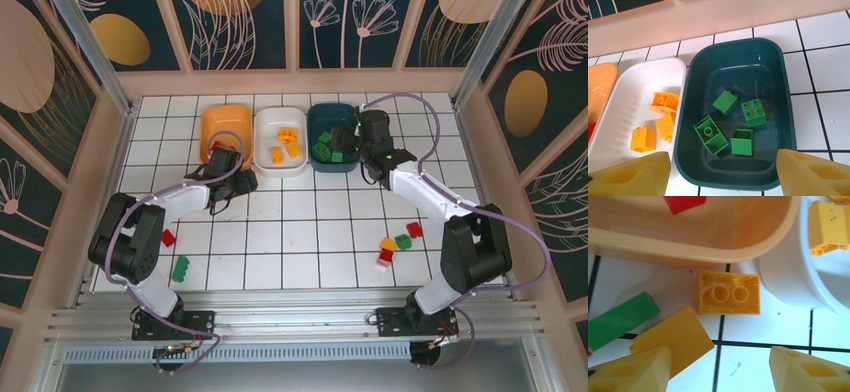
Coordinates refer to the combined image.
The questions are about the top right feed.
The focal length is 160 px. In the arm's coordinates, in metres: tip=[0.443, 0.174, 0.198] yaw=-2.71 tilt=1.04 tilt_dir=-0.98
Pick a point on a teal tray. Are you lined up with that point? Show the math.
Teal tray: at (747, 65)
Where the gripper would land if lowered straight down: (749, 180)
Error right in the picture ≈ 0.016 m
Error up in the picture ≈ 0.218 m
Picture right, in the arm's axes = (cos(yaw), sin(yaw)) = (cos(-2.71), sin(-2.71)) = (-0.908, -0.418)
Picture up, in the arm's axes = (-sin(yaw), cos(yaw)) = (0.418, -0.908)
Move = error right * picture right + error up * picture up = 0.016 * (-0.908, -0.418) + 0.218 * (0.418, -0.908) = (0.077, -0.205) m
New position = tip + move = (0.443, 0.174) + (0.077, -0.205) = (0.520, -0.031) m
Distance to move = sqrt(0.077^2 + (-0.205)^2) = 0.219 m
Lined up (within 0.02 m)? 0.219 >= 0.02, so no
